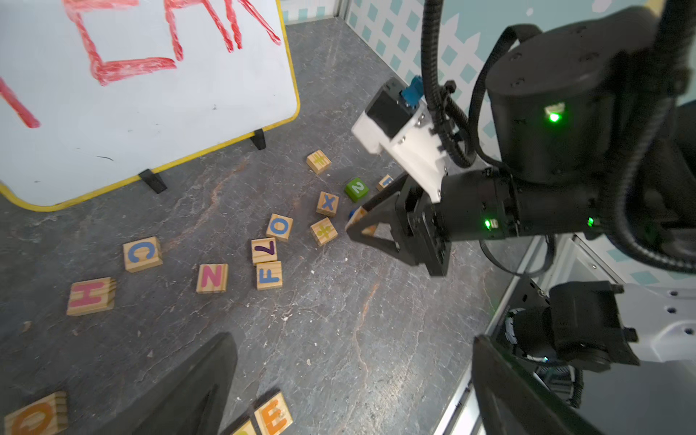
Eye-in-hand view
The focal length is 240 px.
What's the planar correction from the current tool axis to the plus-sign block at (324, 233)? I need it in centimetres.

3.8 centimetres left, 10.1 centimetres down

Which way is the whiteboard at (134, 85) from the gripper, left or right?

left

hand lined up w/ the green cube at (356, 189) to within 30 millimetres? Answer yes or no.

no

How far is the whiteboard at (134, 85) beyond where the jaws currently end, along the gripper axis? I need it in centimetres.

24.1 centimetres

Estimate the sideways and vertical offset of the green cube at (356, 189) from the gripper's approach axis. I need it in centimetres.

1.0 centimetres right, 6.6 centimetres down

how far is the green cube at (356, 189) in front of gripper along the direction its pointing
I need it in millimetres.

317 millimetres

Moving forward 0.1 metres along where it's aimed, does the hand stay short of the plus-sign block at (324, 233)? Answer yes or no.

yes

